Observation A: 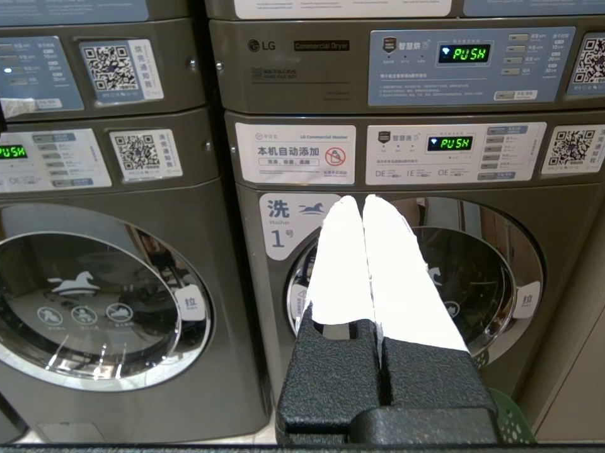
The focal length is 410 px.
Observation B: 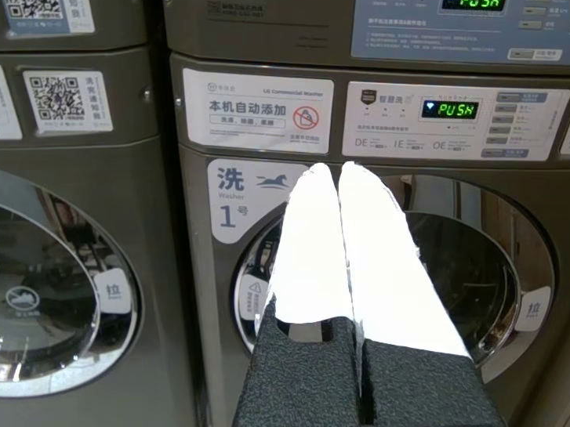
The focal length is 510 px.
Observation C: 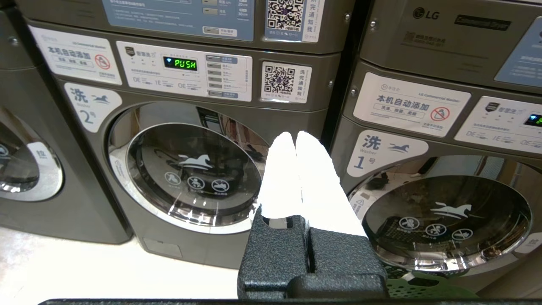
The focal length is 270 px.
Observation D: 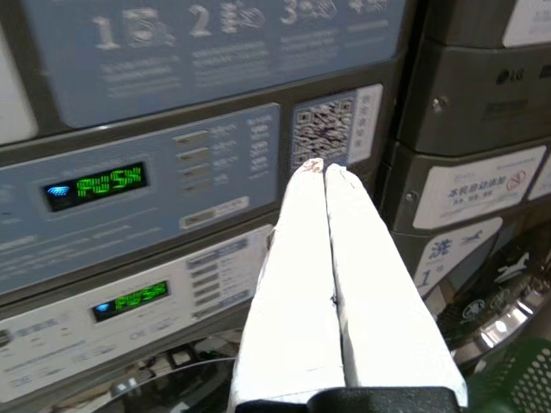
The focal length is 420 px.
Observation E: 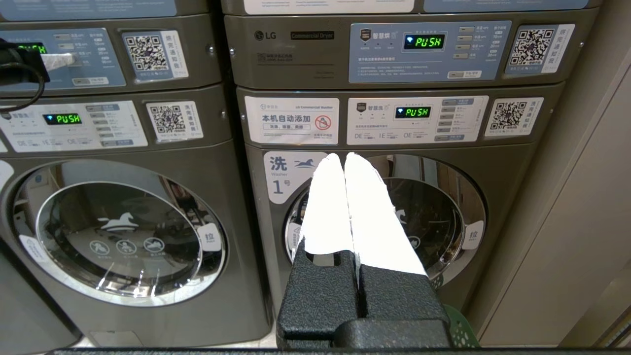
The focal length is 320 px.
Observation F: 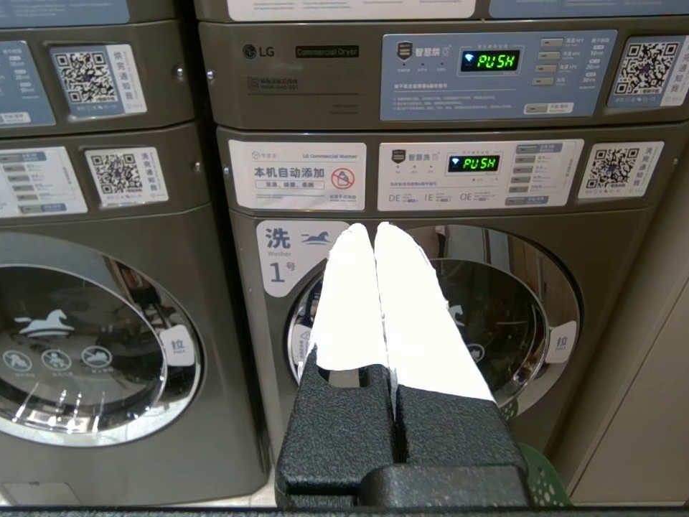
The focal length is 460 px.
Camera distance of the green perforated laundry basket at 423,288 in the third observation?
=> Roughly 90.5cm.
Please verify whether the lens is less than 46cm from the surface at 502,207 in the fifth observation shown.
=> Nope.
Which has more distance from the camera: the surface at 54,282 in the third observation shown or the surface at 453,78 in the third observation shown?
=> The surface at 54,282 in the third observation shown.
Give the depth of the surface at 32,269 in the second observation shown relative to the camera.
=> Roughly 82.5cm.
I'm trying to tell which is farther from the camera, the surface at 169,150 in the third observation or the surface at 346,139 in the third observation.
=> The surface at 169,150 in the third observation.
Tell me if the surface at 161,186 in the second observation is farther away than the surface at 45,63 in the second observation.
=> Yep.
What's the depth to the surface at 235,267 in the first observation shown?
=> Roughly 85.0cm.
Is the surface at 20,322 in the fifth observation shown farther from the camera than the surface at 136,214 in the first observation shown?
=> Yep.
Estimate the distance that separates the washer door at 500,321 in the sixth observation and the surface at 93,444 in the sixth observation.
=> Roughly 85.8cm.
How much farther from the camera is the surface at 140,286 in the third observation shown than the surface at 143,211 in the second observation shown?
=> 34.8cm.
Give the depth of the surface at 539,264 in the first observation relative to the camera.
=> Roughly 76.0cm.
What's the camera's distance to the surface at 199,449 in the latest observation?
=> Roughly 102.9cm.
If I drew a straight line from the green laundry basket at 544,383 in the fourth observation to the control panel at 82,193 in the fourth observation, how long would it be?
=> Roughly 106.4cm.
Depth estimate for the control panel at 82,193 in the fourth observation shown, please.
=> Roughly 29.2cm.
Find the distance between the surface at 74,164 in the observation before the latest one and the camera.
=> Roughly 69.4cm.
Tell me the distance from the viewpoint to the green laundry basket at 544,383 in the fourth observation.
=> Roughly 94.1cm.
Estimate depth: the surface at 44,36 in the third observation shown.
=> Roughly 55.6cm.
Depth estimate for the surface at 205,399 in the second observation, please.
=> Roughly 115.0cm.
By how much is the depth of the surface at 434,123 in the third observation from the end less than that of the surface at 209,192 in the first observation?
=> 26.6cm.
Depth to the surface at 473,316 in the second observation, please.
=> Roughly 85.2cm.
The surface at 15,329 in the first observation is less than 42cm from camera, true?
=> Nope.
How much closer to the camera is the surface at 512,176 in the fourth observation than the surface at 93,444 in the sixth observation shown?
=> 39.4cm.
